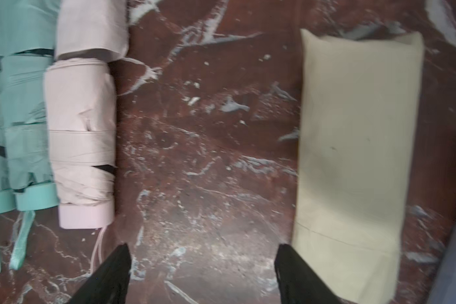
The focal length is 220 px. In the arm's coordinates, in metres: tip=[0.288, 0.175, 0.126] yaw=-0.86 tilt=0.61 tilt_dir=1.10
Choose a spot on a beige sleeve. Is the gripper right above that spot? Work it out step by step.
Beige sleeve: at (357, 158)
Spot straight below the gripper: (234, 201)
Offset right in the picture ≈ 0.084 m
Offset up in the picture ≈ 0.038 m
Picture right, in the arm's axes = (cos(yaw), sin(yaw)) = (cos(-0.86), sin(-0.86)) = (0.652, -0.758)
Picture up, in the arm's axes = (-sin(yaw), cos(yaw)) = (0.758, 0.652)
Move = offset right · picture right + offset up · picture up = 0.084 · (0.652, -0.758) + 0.038 · (0.758, 0.652) = (0.084, -0.039) m
New position = tip + move = (0.288, 0.175) + (0.084, -0.039) = (0.372, 0.136) m
Length of the move = √(0.084² + (-0.039)²) = 0.093 m
Lined up (within 0.02 m)? 0.093 ≥ 0.02, so no
